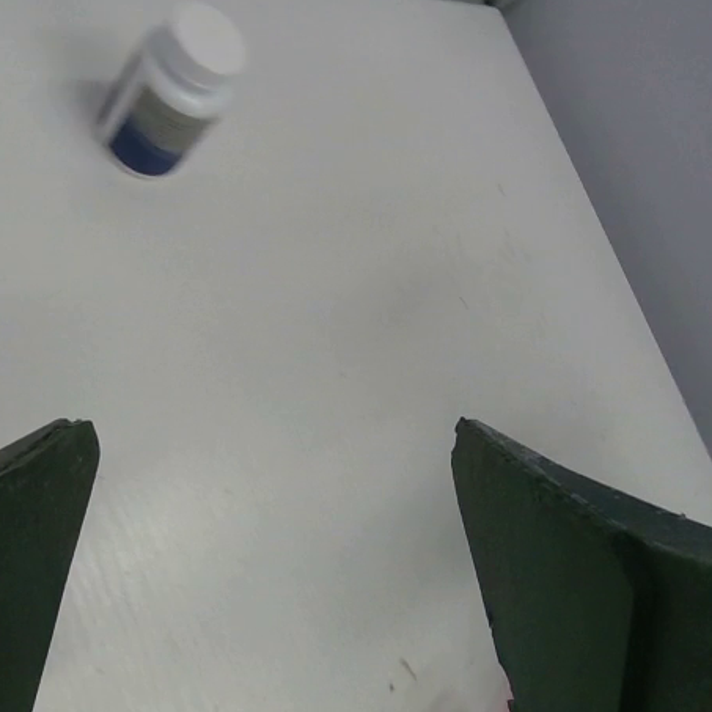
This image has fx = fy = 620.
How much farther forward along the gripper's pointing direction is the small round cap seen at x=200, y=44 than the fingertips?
20.1 cm.
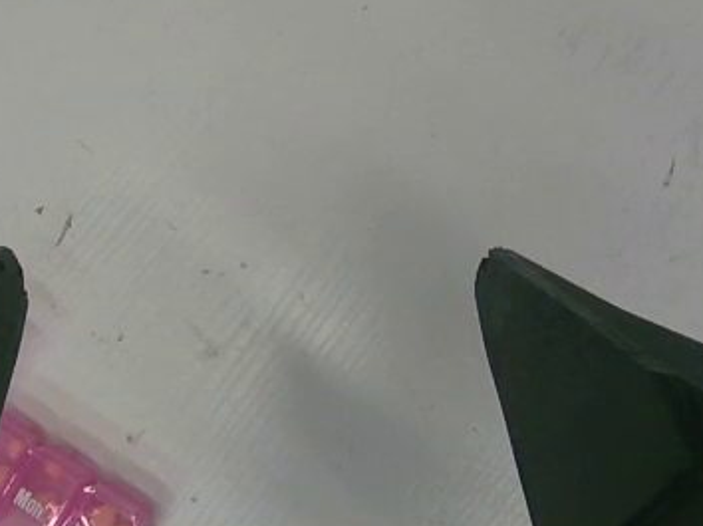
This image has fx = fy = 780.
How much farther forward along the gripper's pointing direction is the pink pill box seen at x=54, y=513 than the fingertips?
0.8 cm.
